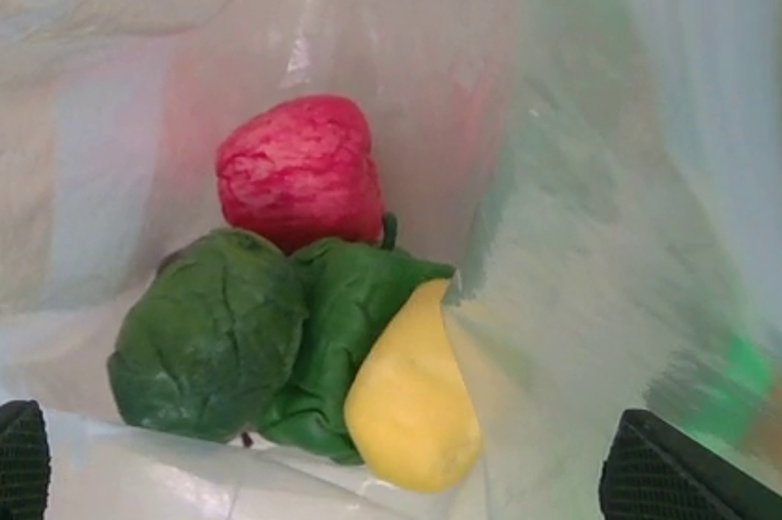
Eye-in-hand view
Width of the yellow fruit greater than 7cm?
no

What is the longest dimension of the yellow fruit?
5cm

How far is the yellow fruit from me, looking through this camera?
23cm

